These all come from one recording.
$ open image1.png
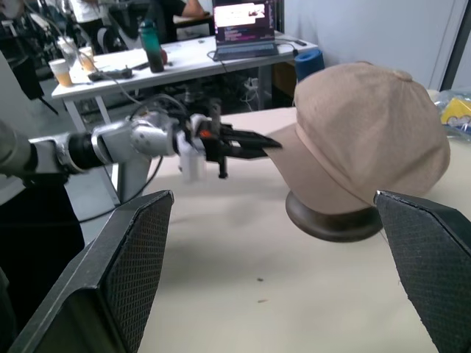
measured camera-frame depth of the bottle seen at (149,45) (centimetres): 115.0
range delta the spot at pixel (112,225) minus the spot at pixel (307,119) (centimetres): -28.8
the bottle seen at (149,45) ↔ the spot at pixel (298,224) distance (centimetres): 102.5
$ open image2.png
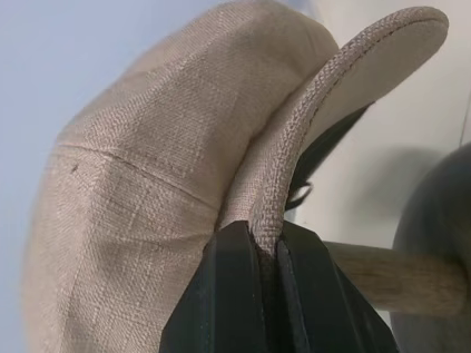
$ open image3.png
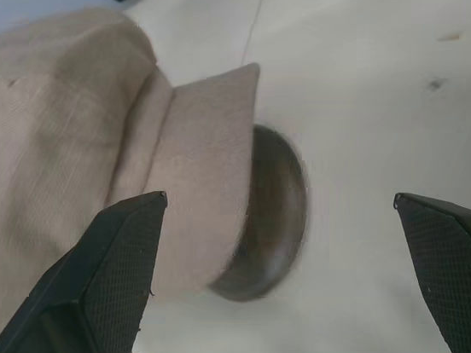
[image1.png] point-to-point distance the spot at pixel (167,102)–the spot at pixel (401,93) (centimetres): 31.6
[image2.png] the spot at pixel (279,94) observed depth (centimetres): 14.3
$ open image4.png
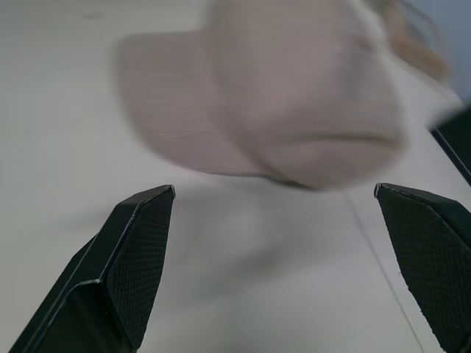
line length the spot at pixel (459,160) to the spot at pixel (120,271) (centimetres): 43.8
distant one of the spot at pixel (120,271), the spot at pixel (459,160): spot at pixel (459,160)
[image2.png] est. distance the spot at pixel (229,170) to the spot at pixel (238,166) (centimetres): 0.4
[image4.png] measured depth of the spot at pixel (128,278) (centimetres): 6.5
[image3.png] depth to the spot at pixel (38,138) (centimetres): 12.7
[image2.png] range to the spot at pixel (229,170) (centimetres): 12.5
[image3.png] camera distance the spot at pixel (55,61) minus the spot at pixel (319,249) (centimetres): -10.8
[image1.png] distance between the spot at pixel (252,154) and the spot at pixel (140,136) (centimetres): 16.6
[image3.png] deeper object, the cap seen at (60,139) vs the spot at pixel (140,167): spot at pixel (140,167)
